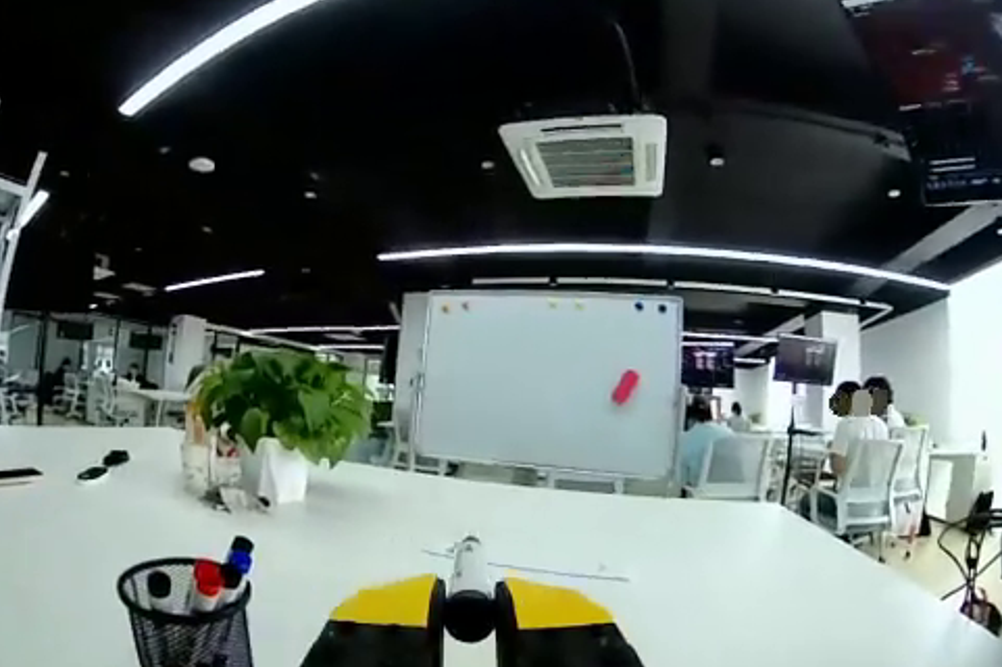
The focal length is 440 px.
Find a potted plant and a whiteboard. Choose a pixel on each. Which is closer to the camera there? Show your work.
Potted plant: pixel (292, 409), depth ≈ 73.6 cm
Whiteboard: pixel (519, 367), depth ≈ 146.3 cm
Compare the depths: 73.6 < 146.3
Closer: potted plant
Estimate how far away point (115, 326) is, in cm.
476.3
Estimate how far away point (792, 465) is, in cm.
270.0
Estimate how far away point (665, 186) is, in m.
2.827
